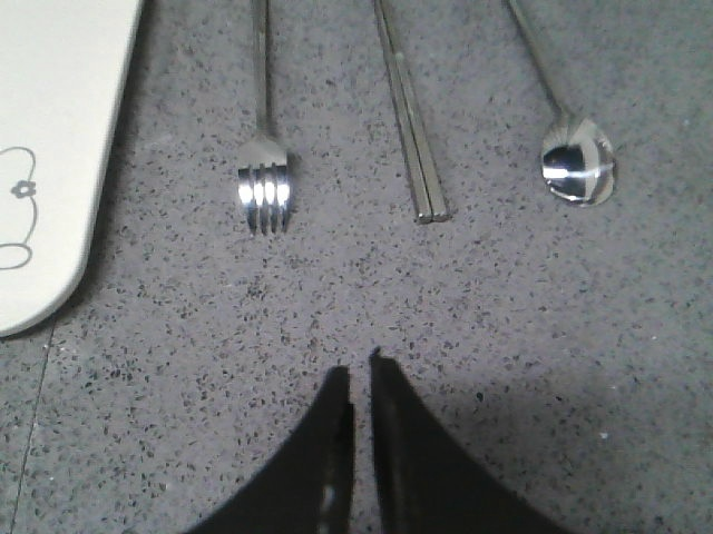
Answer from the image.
(1) Am I, at my fingertips, closer than 8 centimeters to the fork at x=263, y=177? (yes/no)
Solution: no
